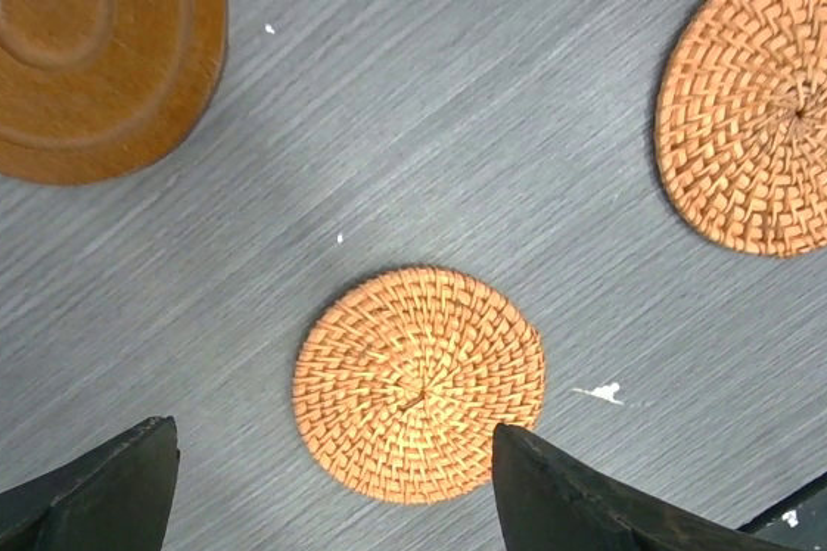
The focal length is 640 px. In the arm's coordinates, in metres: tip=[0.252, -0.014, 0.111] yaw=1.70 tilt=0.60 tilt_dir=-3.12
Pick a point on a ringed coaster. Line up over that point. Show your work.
Ringed coaster: at (59, 87)
Going straight down, the gripper lands at: (317, 338)
Offset right in the image: about -0.083 m
Offset up in the image: about 0.086 m
Image right, in the arm's axes = (cos(yaw), sin(yaw)) = (cos(1.70), sin(1.70)) = (-0.129, 0.992)
Image up, in the arm's axes = (-sin(yaw), cos(yaw)) = (-0.992, -0.129)
Move = offset right * image right + offset up * image up = -0.083 * (-0.129, 0.992) + 0.086 * (-0.992, -0.129) = (-0.075, -0.093) m
New position = tip + move = (0.252, -0.014) + (-0.075, -0.093) = (0.177, -0.107) m
Length of the move = sqrt((-0.075)^2 + (-0.093)^2) = 0.119 m
Already lined up (within 0.02 m)? 0.119 >= 0.02, so no
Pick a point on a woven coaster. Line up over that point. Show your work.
Woven coaster: at (419, 367)
Going straight down, the gripper lands at: (317, 338)
Offset right in the image: about 0.039 m
Offset up in the image: about -0.013 m
Image right, in the arm's axes = (cos(yaw), sin(yaw)) = (cos(1.70), sin(1.70)) = (-0.129, 0.992)
Image up, in the arm's axes = (-sin(yaw), cos(yaw)) = (-0.992, -0.129)
Move = offset right * image right + offset up * image up = 0.039 * (-0.129, 0.992) + (-0.013) * (-0.992, -0.129) = (0.008, 0.040) m
New position = tip + move = (0.252, -0.014) + (0.008, 0.040) = (0.260, 0.026) m
Length of the move = sqrt(0.008^2 + 0.040^2) = 0.041 m
Already lined up (within 0.02 m)? 0.041 >= 0.02, so no
